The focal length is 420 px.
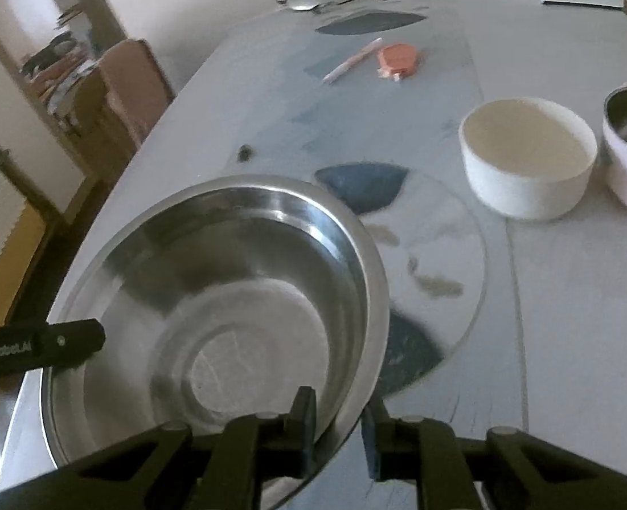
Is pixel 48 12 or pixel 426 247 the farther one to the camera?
pixel 48 12

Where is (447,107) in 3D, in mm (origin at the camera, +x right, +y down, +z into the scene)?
(144, -165, 432)

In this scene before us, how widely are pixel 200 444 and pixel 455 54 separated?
1.857 feet

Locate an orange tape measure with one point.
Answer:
(398, 59)

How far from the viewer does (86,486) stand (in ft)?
0.19

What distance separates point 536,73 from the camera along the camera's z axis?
436mm

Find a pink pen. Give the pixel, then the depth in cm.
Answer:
(350,61), 54.5 cm

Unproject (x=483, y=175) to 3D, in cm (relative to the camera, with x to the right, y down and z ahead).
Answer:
(12.5, -6.2, 29.5)

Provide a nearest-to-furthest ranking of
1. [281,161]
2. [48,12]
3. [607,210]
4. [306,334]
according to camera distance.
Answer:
[306,334]
[607,210]
[281,161]
[48,12]

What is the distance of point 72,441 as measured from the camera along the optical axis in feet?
0.50

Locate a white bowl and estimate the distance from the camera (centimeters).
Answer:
[529,163], 33.0 centimeters

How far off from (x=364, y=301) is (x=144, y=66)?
1.20 m

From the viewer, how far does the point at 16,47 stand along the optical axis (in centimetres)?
286.6

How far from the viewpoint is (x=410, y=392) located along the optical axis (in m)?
0.26

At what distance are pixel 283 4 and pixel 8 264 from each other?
5.083ft

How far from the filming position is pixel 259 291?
201 mm

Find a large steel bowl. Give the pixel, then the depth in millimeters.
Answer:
(222, 311), 203 millimeters

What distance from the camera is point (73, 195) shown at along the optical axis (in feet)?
6.63

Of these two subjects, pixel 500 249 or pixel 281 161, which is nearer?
pixel 500 249

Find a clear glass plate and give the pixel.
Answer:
(438,266)

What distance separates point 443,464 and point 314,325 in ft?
0.38

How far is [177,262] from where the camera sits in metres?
0.21
